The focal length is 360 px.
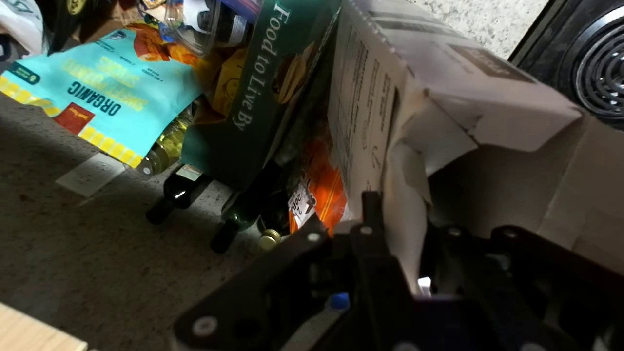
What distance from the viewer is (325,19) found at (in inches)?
15.45

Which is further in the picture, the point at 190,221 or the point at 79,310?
the point at 190,221

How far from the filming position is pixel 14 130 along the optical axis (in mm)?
731

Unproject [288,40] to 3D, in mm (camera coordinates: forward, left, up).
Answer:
(398, 29, 151)

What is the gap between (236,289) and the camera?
0.096 metres

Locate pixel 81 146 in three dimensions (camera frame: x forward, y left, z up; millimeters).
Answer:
(766, 499, 63)

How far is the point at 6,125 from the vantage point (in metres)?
0.733

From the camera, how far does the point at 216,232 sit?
708 mm

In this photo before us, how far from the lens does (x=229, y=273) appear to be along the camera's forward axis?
26.21 inches

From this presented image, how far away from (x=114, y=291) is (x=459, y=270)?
0.631 meters

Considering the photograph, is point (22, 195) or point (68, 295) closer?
point (68, 295)

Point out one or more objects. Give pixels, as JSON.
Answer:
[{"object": "white box", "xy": [363, 103]}]

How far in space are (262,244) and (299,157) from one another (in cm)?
20.3

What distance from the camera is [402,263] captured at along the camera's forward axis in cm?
13.2

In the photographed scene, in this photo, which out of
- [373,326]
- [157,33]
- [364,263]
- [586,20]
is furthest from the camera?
[157,33]

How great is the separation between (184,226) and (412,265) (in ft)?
2.106

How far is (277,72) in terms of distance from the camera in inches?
16.51

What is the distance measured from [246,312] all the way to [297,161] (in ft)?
1.429
